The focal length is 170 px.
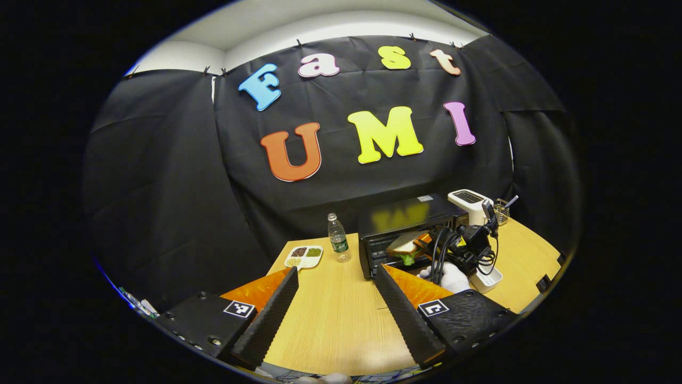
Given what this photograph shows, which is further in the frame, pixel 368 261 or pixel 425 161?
pixel 425 161

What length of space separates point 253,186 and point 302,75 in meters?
0.705

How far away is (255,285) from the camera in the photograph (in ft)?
0.329

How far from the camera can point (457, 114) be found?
65.8 cm

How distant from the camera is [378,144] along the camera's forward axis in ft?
2.483

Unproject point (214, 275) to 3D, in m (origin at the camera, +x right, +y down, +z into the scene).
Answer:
(-0.576, 0.420, 0.540)

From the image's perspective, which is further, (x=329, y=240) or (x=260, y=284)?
(x=329, y=240)

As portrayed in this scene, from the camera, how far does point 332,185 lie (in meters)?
0.782

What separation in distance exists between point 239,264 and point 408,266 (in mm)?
772

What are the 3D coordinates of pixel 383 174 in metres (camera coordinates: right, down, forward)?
(0.209, -0.112, 0.772)

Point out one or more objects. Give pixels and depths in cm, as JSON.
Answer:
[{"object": "pale wooden bench", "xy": [330, 314], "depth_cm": 34.7}]

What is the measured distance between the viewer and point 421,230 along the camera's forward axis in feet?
1.332

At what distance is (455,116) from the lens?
26.16 inches

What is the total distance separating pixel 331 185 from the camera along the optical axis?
78.2cm

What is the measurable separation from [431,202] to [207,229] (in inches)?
35.79

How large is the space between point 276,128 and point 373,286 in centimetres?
84.3

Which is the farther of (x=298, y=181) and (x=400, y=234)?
(x=298, y=181)

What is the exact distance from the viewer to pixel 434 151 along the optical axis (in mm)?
735
